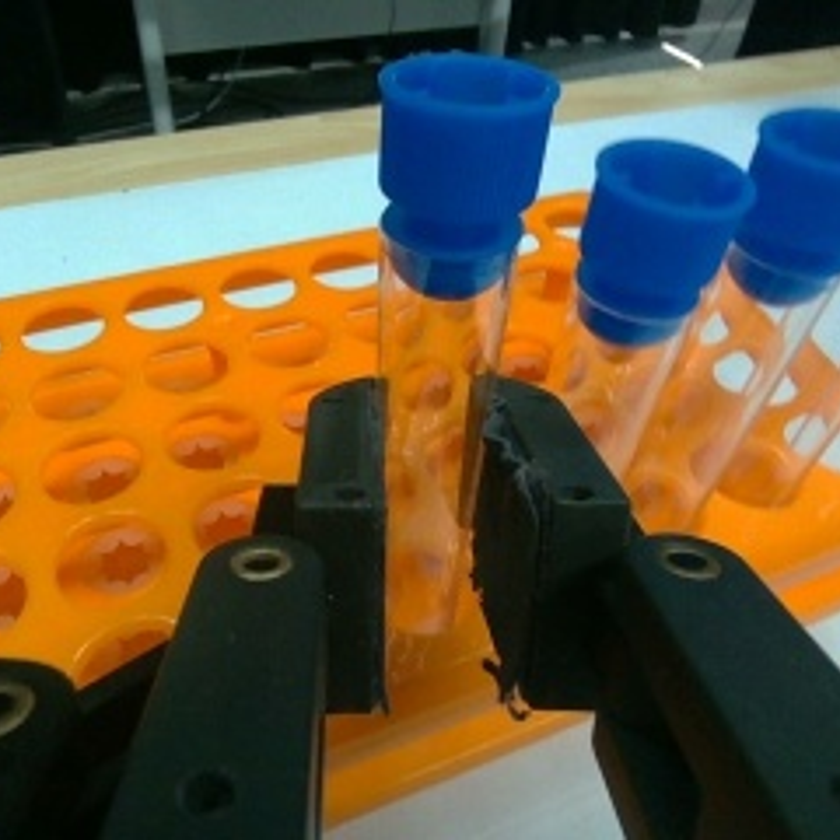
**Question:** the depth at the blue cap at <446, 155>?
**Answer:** Around 2.4 inches

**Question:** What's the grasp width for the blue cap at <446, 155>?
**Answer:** Around 0.5 inches

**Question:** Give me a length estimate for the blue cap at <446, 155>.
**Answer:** Around 0.8 inches

